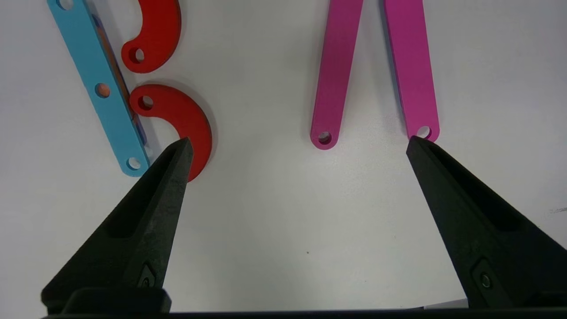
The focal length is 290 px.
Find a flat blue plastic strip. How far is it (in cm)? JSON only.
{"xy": [100, 87], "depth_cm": 17.8}
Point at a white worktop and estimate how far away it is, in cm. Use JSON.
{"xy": [284, 221], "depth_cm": 22.1}
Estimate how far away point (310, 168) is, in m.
0.205
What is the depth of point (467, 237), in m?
0.084
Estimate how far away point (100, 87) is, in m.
0.178
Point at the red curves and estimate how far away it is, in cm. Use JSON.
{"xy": [177, 119], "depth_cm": 18.6}
